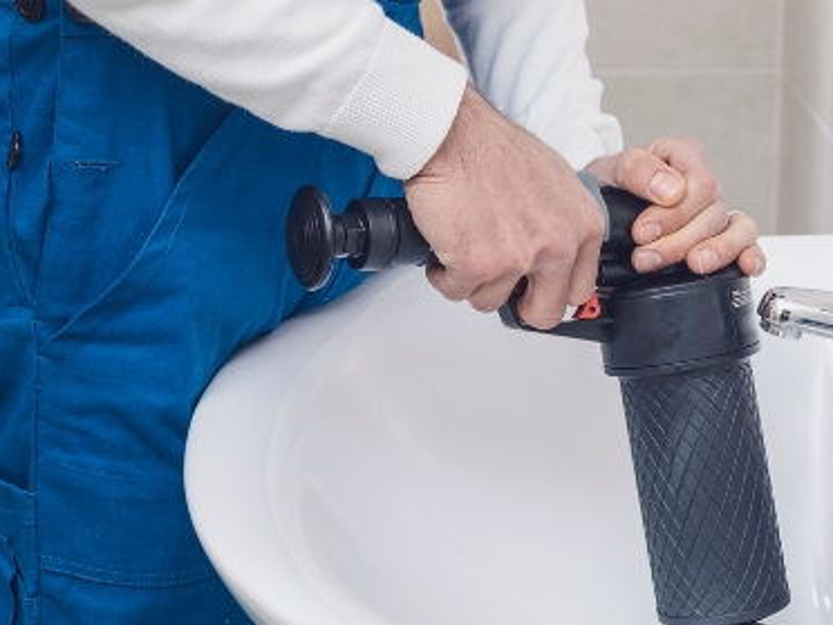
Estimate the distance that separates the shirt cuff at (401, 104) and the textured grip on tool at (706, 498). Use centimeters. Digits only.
24

